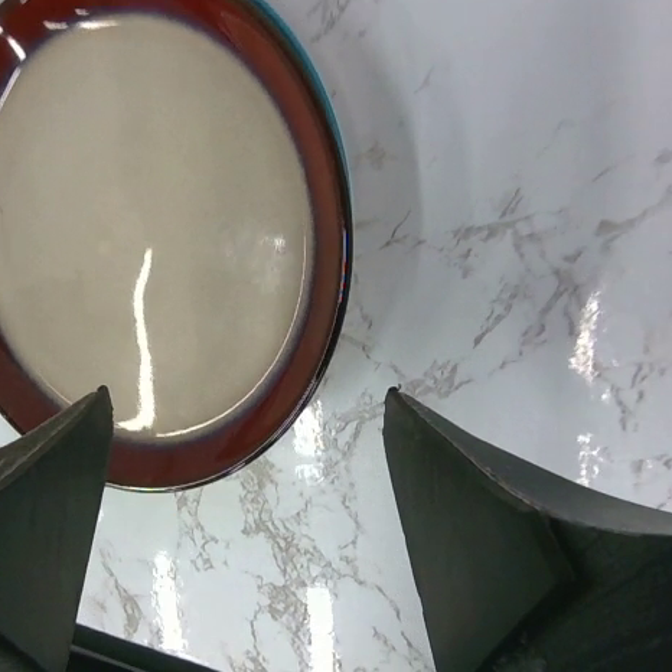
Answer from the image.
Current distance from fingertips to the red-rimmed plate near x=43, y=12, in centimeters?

The red-rimmed plate near x=43, y=12 is 18.0 centimeters away.

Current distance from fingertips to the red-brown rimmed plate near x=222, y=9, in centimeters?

The red-brown rimmed plate near x=222, y=9 is 12.9 centimeters away.

